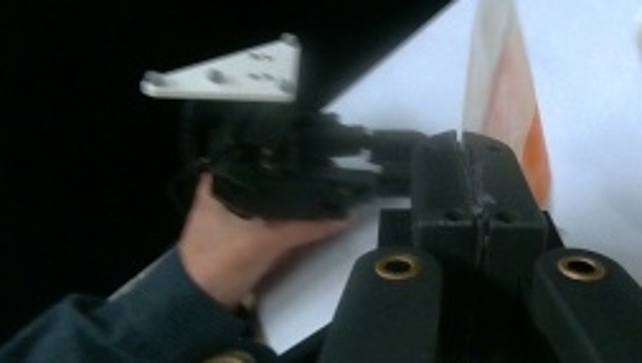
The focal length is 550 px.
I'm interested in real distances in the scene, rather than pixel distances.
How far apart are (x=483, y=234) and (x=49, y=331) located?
1.244 ft

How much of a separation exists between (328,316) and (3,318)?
1279 mm

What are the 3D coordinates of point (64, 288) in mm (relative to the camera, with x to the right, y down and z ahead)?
(-592, 248, 1409)

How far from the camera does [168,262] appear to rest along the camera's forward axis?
1.223 feet

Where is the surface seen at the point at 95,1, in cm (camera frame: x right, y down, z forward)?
(-39.7, -32.3, 103.4)

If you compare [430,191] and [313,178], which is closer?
[430,191]

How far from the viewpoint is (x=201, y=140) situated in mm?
327

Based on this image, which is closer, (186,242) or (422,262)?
(422,262)

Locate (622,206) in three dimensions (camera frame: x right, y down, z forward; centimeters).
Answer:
(15.9, 1.4, 27.2)

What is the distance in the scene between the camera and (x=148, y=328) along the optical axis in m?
0.368

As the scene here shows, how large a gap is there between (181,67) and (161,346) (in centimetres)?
86.9

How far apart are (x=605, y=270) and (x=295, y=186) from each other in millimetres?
264

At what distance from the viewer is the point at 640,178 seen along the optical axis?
0.900 ft

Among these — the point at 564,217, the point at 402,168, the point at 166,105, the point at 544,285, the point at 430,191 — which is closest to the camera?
the point at 544,285

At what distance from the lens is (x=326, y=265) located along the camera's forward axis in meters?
0.373

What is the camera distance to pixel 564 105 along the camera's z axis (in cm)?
33.9

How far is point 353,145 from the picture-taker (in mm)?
372

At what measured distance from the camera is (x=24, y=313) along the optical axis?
55.51 inches

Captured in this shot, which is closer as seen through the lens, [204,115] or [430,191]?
[430,191]

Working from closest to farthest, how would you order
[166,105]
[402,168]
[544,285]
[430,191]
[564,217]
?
[544,285] → [430,191] → [564,217] → [402,168] → [166,105]

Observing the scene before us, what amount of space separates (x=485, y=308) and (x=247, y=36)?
112.6 centimetres

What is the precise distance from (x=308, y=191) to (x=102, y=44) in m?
0.893

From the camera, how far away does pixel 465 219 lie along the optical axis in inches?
3.18
